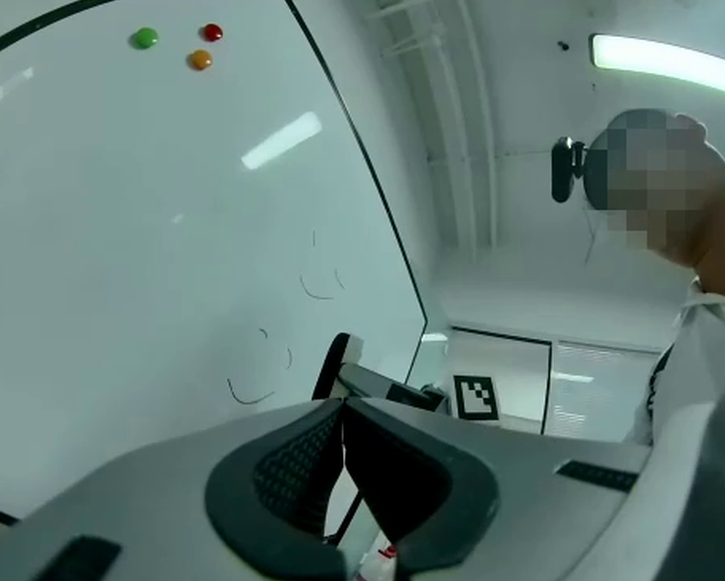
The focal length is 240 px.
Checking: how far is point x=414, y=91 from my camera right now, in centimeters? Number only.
175.3
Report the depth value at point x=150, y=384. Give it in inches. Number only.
8.2
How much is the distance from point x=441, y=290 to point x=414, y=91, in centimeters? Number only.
197.7
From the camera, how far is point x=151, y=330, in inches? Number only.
8.3
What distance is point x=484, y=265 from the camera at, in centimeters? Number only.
260.8
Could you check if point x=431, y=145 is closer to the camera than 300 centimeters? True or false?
true
